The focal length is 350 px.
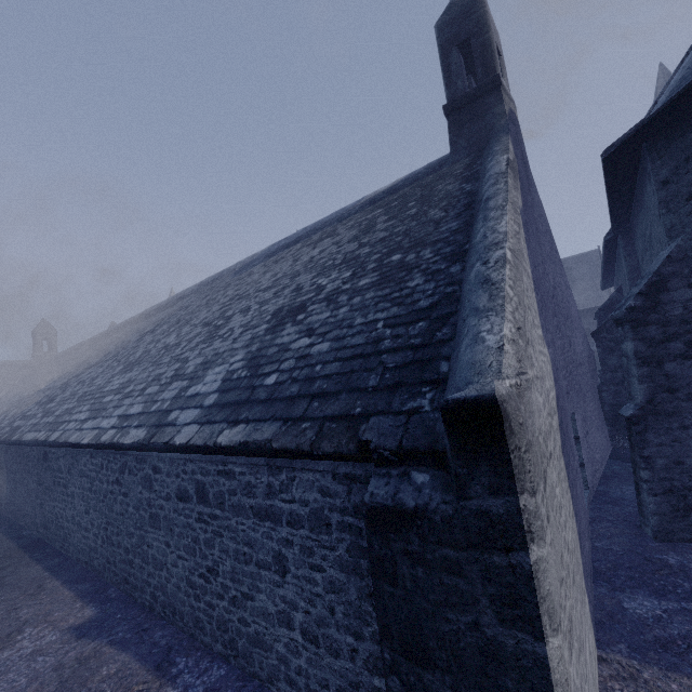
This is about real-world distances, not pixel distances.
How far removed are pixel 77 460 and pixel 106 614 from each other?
12.2ft

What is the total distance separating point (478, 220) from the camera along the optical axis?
16.1ft

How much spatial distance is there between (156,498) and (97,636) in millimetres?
2157

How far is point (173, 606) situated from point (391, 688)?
4369 millimetres

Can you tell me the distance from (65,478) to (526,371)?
10991mm

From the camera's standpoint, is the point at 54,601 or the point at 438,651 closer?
the point at 438,651

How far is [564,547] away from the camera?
3.01m

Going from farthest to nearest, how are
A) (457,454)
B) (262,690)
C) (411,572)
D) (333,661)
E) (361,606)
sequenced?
1. (262,690)
2. (333,661)
3. (361,606)
4. (411,572)
5. (457,454)

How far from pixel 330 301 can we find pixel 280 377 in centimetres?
178

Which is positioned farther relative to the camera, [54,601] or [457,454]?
[54,601]

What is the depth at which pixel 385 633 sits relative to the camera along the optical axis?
2.71 metres

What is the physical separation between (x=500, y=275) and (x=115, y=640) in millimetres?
7475

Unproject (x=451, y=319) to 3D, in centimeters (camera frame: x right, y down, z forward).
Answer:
(114, -29, 374)

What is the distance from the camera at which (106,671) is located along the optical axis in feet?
15.3

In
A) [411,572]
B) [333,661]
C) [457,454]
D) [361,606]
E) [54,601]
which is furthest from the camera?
[54,601]

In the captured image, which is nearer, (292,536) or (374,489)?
(374,489)

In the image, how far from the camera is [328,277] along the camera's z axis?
6.95 meters

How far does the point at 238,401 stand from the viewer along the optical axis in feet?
16.4

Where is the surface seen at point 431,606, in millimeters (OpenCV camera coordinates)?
(604, 1826, 2430)

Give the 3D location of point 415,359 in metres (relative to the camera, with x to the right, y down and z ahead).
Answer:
(0.72, 0.14, 3.56)

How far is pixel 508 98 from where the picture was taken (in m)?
8.09

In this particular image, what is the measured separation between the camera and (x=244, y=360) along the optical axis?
6.02 m

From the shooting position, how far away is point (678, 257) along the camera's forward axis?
6094 millimetres
